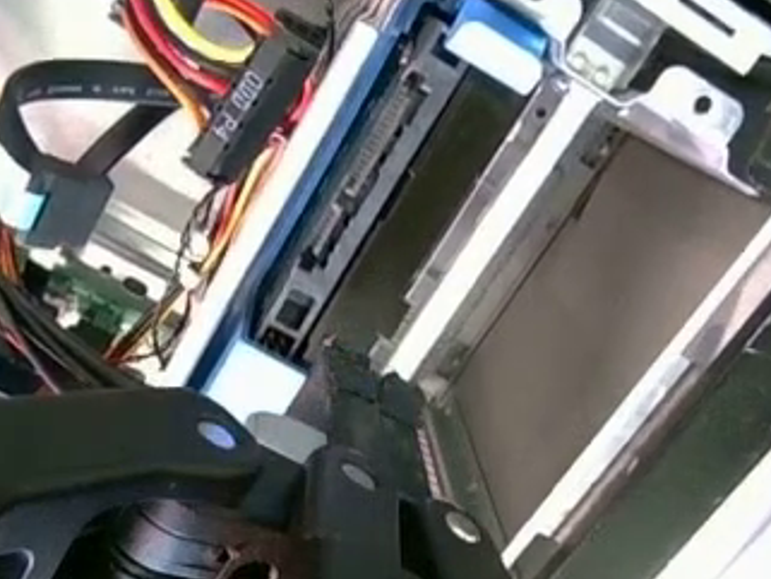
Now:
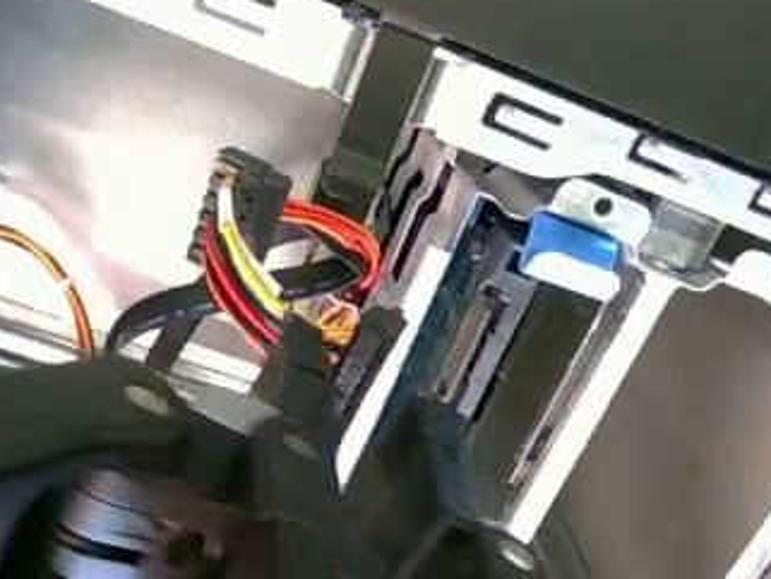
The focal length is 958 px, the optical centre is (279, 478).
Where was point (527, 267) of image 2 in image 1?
[452, 50]
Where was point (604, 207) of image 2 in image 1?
out of view
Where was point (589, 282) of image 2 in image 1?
[512, 71]
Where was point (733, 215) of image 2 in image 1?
[664, 7]
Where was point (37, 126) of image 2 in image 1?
out of view
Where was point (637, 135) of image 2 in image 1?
out of view
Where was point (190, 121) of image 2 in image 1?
out of view
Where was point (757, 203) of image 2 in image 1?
out of view
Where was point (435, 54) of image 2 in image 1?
out of view
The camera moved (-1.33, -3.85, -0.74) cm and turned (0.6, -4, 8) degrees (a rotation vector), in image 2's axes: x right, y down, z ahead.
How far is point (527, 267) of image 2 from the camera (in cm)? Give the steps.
Same point in image 1: (452, 50)
Lens distortion: small
Without the rotation = (452, 50) rotated by (-0.6, 4, -8) degrees = (459, 32)
Disparity in y = 32 - 267 = -235 px
Pixels from centre = 32 - 478 = -446 px
Depth = (focal length · move down - pixels from centre · move ahead) / disparity = (958 · (-3.85) - (-446) · (-0.74)) / (-235) = (-3688.3 - 330.04) / (-235) = -4018.34 / (-235) = 17.1 cm
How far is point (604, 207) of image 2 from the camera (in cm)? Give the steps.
Same point in image 1: out of view, so can't triangulate
Estimated depth ≈ 16.1 cm
